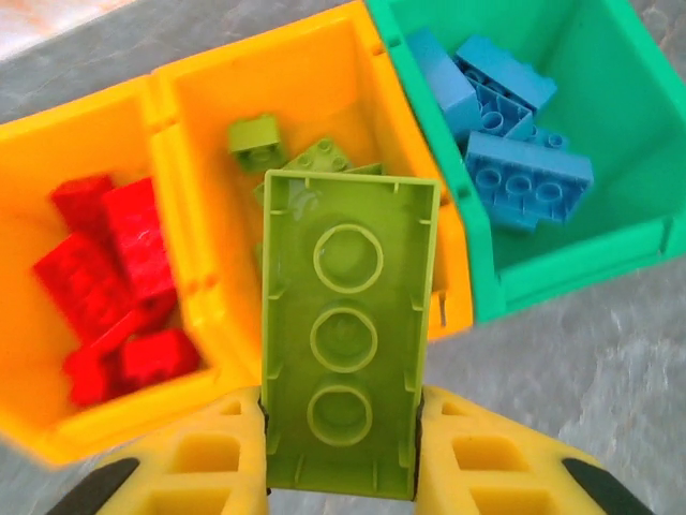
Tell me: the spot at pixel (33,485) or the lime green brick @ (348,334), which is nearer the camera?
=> lime green brick @ (348,334)
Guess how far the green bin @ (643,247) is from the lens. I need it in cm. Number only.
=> 22
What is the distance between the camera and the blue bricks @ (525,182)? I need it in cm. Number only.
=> 22
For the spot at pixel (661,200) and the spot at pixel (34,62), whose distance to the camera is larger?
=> spot at pixel (34,62)
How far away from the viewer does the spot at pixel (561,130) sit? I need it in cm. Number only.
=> 27
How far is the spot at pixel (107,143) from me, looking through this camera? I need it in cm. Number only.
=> 24
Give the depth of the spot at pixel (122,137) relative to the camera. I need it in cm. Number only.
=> 24
